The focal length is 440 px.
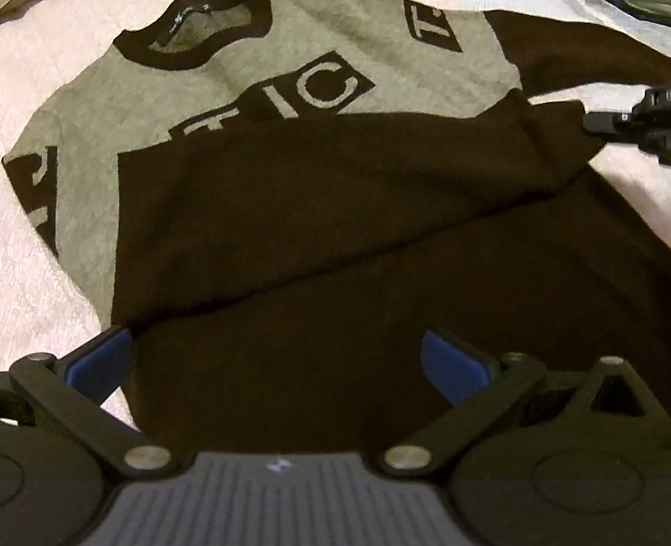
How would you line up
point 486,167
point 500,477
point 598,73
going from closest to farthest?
point 500,477 → point 486,167 → point 598,73

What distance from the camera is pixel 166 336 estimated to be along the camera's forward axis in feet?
0.740

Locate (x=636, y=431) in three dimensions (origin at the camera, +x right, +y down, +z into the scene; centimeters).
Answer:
(5.7, 3.0, 6.5)

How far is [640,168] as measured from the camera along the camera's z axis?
338 mm

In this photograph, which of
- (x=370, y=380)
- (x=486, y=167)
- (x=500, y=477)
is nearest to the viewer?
(x=500, y=477)

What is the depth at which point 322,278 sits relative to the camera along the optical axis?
0.250 m

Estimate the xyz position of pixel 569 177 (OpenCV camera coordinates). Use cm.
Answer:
(18.4, -7.1, 30.8)

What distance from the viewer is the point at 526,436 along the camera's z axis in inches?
2.70

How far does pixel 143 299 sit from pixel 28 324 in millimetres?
77

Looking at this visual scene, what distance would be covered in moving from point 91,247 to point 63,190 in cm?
5.2

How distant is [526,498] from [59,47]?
1.441ft

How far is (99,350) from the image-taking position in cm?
10.9

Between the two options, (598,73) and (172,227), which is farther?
(598,73)

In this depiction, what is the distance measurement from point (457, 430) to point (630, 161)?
15.26 inches

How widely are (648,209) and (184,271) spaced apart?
1.224 ft

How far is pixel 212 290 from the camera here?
0.238 meters

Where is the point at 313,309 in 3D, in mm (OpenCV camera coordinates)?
(-12, 20, 243)

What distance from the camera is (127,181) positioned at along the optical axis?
259 millimetres

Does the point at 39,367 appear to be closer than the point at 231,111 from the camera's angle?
Yes

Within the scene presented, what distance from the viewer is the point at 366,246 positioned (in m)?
0.261

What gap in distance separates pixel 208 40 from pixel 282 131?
11.1cm

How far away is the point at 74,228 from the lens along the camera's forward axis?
242 mm
